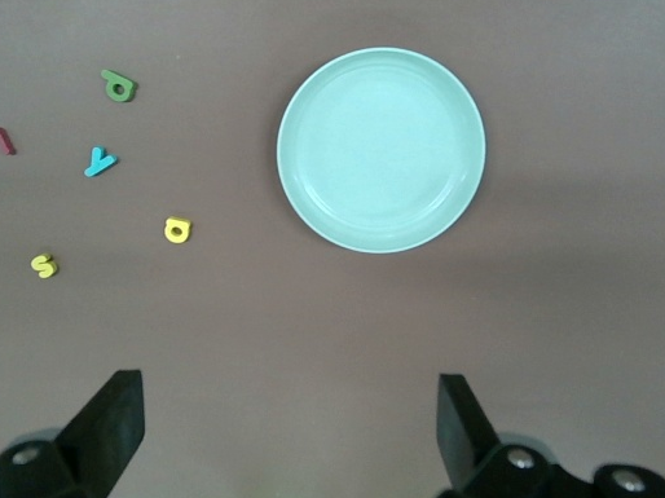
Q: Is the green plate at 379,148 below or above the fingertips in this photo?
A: above
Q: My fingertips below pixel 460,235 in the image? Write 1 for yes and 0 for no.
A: 1
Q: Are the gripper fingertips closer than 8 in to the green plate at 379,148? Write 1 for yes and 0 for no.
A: 0
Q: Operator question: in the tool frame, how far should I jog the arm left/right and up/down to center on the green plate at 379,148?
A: right by 2.6 in, then up by 2.9 in
